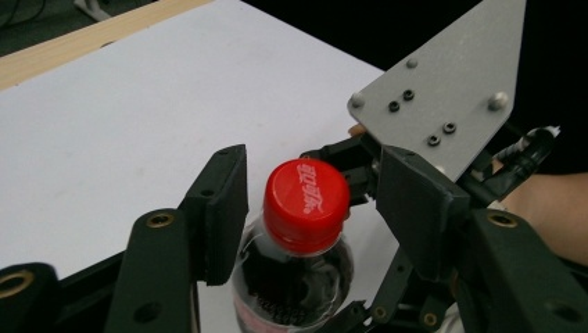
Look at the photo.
Q: Please tell me the depth of the point at (221, 132) as seen from the camera. I need it in centimeters. Return JSON.
A: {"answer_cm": 38.2}
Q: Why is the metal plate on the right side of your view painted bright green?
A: The metal plate isn't green; it's grey.
Q: I need to know which of the red cap at (305, 201) and the point at (362, 77) is farther from the camera. Return JSON.
A: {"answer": "point at (362, 77)"}
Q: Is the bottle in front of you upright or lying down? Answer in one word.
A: Upright
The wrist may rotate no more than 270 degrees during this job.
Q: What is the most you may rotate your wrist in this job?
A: I may rotate my wrist by at most 270 degrees.
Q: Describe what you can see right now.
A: A bottle of dark liquid with a red cap stands between two black gripper jaws, with a white surface, a grey metal plate on another black mechanism and part of a person's arm behind it.
Q: What distance separates the point at (88, 242) from the camera (centimeters)? Return JSON.
A: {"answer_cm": 27.7}
Q: What distance separates the point at (473, 189) from the camera (centimeters)? Return JSON.
A: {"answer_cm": 11.2}
